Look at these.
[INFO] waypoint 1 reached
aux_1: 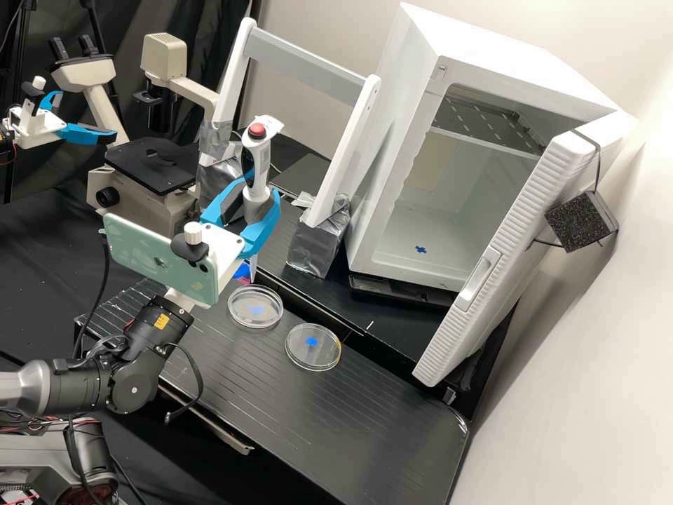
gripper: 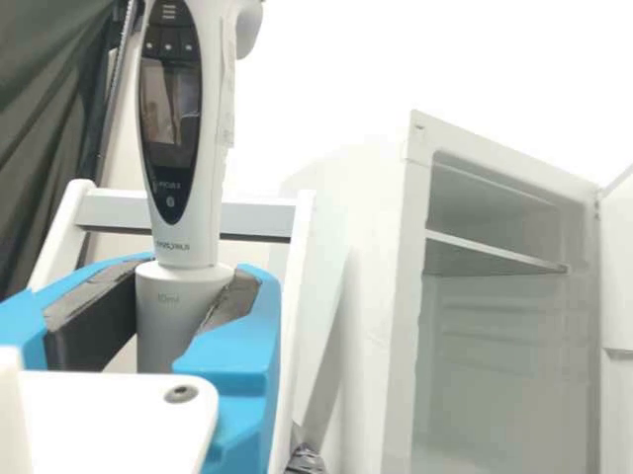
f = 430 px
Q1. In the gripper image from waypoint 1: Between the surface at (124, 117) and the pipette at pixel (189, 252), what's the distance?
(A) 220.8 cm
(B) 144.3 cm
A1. (B) 144.3 cm

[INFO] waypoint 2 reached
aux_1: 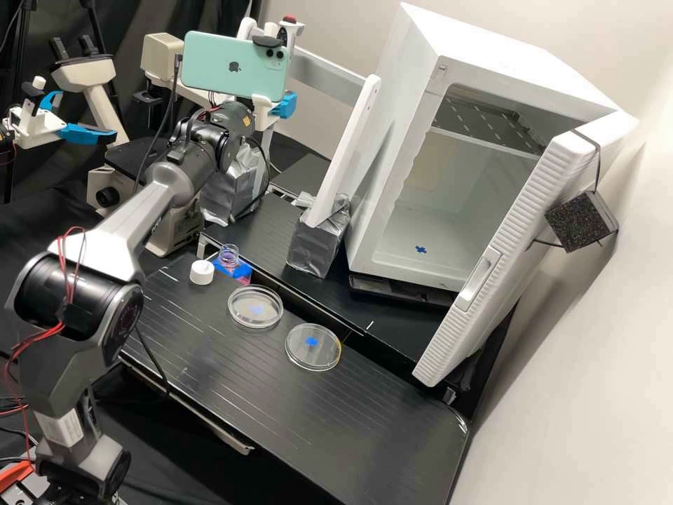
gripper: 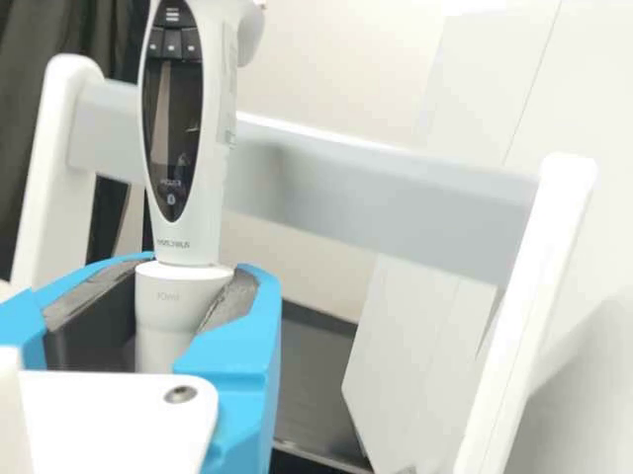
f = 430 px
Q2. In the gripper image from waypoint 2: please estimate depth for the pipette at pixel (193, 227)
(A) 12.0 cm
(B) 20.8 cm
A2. (A) 12.0 cm

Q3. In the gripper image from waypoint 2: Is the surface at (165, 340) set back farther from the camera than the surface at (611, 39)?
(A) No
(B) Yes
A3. (A) No

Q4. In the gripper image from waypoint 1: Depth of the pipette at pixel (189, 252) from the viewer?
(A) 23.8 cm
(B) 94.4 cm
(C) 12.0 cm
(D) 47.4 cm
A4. (C) 12.0 cm

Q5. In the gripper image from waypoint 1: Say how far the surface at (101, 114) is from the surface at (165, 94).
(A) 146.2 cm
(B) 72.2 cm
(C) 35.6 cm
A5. (A) 146.2 cm

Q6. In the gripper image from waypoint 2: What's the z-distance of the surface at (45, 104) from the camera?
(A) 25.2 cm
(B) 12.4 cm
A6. (A) 25.2 cm

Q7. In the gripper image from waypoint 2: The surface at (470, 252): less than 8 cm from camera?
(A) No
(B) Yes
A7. (A) No

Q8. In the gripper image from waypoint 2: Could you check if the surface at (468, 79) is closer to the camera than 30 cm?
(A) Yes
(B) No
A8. (B) No

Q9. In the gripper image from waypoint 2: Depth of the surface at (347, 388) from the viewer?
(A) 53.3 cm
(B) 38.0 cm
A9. (A) 53.3 cm

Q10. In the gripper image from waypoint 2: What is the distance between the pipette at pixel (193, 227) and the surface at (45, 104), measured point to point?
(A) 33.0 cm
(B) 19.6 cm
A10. (B) 19.6 cm

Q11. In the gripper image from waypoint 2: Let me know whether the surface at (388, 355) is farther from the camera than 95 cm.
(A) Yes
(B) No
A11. (B) No

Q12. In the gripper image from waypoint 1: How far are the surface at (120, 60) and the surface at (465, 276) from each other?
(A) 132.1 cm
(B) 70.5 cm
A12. (A) 132.1 cm

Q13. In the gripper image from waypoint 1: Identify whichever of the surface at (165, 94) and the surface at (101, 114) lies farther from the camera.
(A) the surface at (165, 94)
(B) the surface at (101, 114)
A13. (B) the surface at (101, 114)

